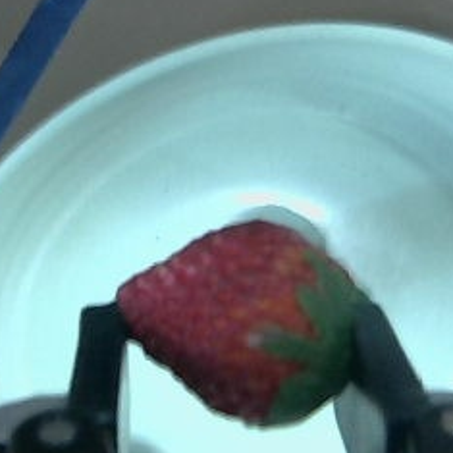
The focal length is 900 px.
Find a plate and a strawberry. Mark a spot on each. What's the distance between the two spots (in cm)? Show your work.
Plate: at (446, 180), depth ≈ 24.4 cm
Strawberry: at (243, 313), depth ≈ 14.2 cm
Gap across the image ≈ 6.5 cm
Depth gap = 24.4 - 14.2 = 10.2 cm
Total distance = √(gap across the image² + depth gap²) = √(6.5² + 10.2²) = 12.1 cm
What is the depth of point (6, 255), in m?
0.223
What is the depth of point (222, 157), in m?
0.231
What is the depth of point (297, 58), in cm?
21.3
